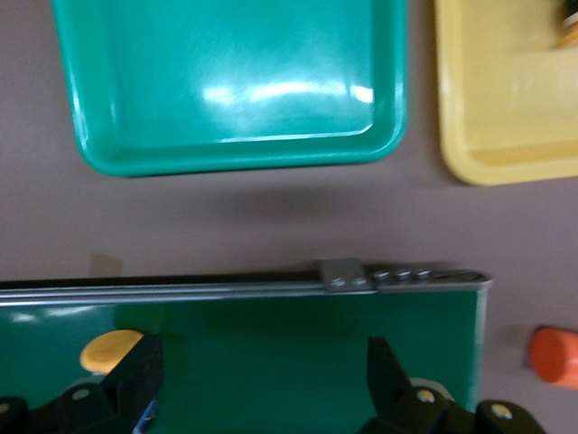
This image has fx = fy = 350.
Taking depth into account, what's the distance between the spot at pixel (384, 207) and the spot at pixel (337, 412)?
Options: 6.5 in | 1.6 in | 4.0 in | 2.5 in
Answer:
6.5 in
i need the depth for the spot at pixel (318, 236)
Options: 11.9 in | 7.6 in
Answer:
11.9 in
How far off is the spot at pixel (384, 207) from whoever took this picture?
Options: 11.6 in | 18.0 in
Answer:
11.6 in
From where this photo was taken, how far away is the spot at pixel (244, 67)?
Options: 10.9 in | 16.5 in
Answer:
10.9 in
